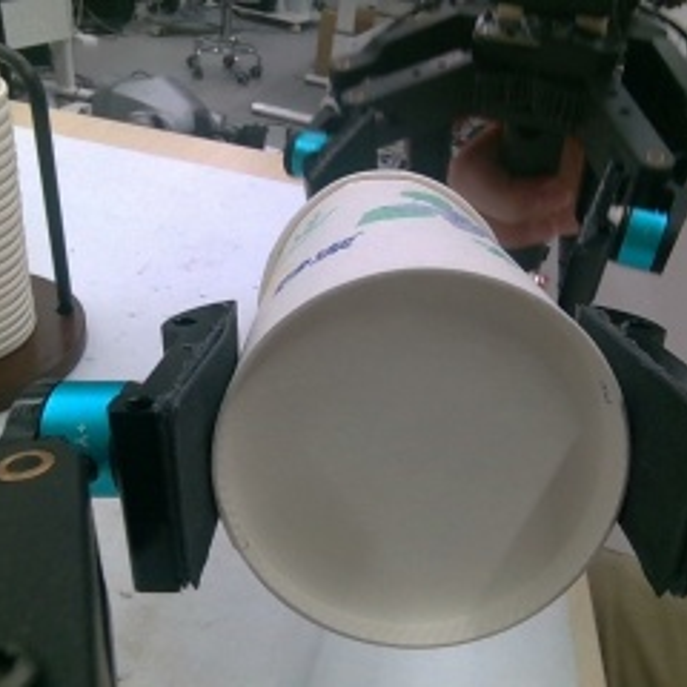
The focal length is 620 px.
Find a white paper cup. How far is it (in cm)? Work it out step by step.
Position in the image: (422, 430)
Opposite edges: (250, 563), (544, 299)
Apparent size = √((544 - 250)² + (563 - 299)²) = 395 px
Physical size ≈ 5.2 cm
Depth = focal length × physical size / apparent size = 620 × 5.2 / 395 = 8.2 cm
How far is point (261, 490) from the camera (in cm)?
8.3
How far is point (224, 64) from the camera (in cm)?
330.0
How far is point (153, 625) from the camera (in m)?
0.198
